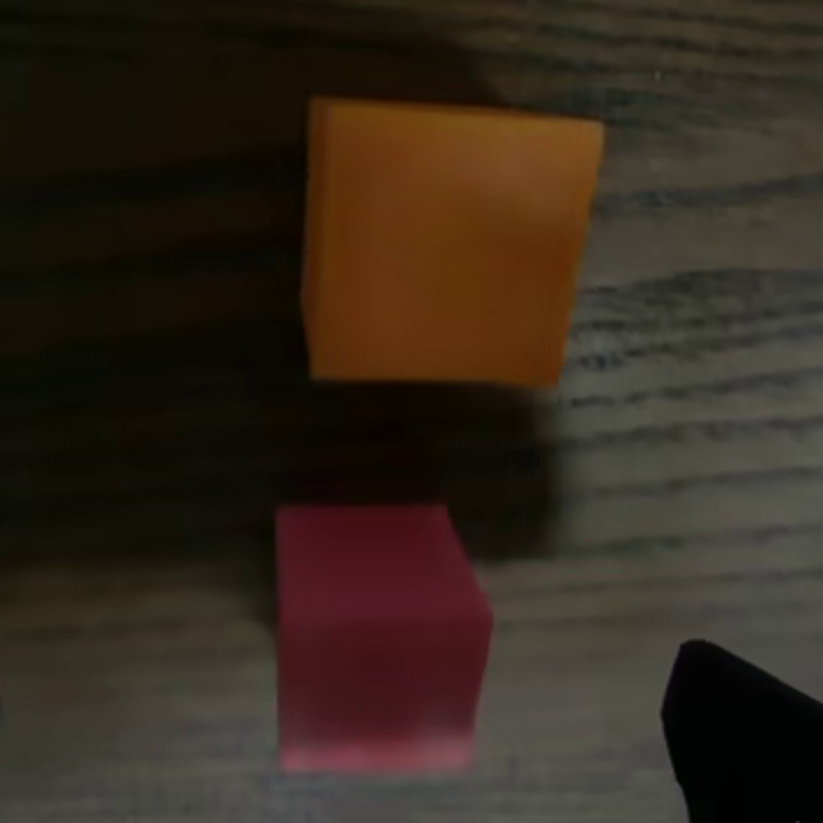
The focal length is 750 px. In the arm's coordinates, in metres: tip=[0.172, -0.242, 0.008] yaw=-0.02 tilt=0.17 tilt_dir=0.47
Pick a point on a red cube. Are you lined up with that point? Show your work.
Red cube: pixel (381, 632)
Where the gripper would land: (321, 686)
Offset right in the image ≈ 0.006 m
Offset up in the image ≈ 0.013 m
Image right, in the arm's axes = (cos(yaw), sin(yaw)) = (cos(-0.02), sin(-0.02)) = (1.000, -0.020)
Image up, in the arm's axes = (-sin(yaw), cos(yaw)) = (0.020, 1.000)
Move = offset right · image right + offset up · image up = 0.006 · (1.000, -0.020) + 0.013 · (0.020, 1.000) = (0.006, 0.013) m
New position = tip + move = (0.172, -0.242) + (0.006, 0.013) = (0.178, -0.229) m
Length of the move = √(0.006² + 0.013²) = 0.014 m
Lined up (within 0.02 m)? 0.014 < 0.02, so yes
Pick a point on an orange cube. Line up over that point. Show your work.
Orange cube: pixel (452, 240)
Where the gripper would land: (321, 686)
Offset right in the image ≈ 0.012 m
Offset up in the image ≈ 0.058 m
Image right, in the arm's axes = (cos(yaw), sin(yaw)) = (cos(-0.02), sin(-0.02)) = (1.000, -0.020)
Image up, in the arm's axes = (-sin(yaw), cos(yaw)) = (0.020, 1.000)
Move = offset right · image right + offset up · image up = 0.012 · (1.000, -0.020) + 0.058 · (0.020, 1.000) = (0.013, 0.058) m
New position = tip + move = (0.172, -0.242) + (0.013, 0.058) = (0.185, -0.184) m
Length of the move = √(0.013² + 0.058²) = 0.059 m
Lined up before the move (within 0.02 m)? 0.059 ≥ 0.02, so no
